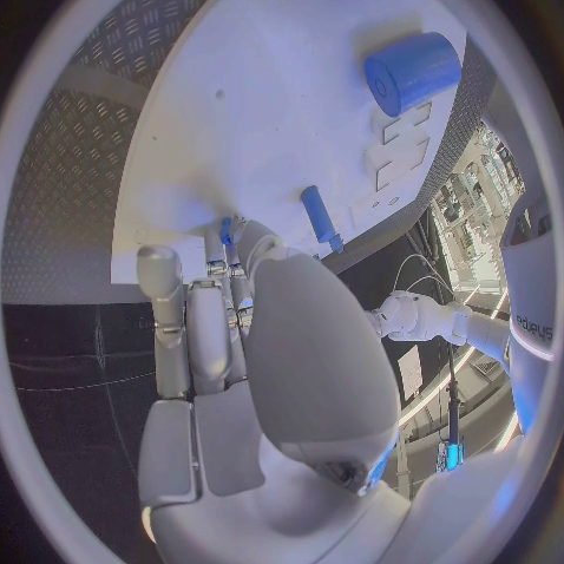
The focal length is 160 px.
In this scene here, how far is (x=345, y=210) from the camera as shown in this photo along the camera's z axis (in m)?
0.201

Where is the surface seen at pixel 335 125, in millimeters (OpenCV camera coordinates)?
(38, -88, 88)

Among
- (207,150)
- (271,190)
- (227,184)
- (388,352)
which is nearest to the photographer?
(207,150)

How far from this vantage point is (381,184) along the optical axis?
13.9cm

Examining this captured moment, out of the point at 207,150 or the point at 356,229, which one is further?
the point at 356,229

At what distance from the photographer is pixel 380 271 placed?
718 millimetres

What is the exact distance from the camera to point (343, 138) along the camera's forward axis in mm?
99

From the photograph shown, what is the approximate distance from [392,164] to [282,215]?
0.395 feet

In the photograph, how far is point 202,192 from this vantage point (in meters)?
0.098

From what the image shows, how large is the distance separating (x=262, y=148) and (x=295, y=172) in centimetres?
3.7

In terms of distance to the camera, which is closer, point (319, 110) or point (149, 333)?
point (319, 110)

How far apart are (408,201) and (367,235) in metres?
0.131

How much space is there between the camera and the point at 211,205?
11.3cm

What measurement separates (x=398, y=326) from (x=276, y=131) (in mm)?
391

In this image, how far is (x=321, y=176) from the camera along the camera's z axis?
131mm

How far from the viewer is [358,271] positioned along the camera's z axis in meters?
0.762

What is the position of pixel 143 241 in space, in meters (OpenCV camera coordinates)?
(-0.121, -0.029, 0.105)
